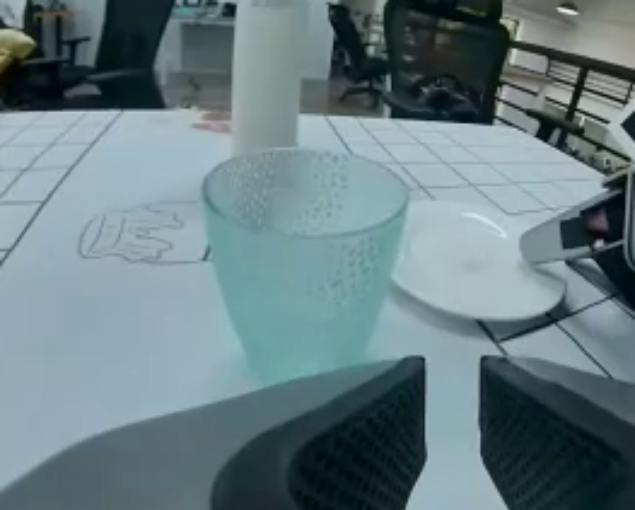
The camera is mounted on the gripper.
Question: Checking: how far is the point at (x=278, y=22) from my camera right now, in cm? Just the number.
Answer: 27.2

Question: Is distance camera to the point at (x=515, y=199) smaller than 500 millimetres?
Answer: Yes

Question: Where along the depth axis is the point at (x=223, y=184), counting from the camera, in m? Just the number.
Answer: 0.149

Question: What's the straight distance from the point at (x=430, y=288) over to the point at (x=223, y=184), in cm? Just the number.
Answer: 15.3

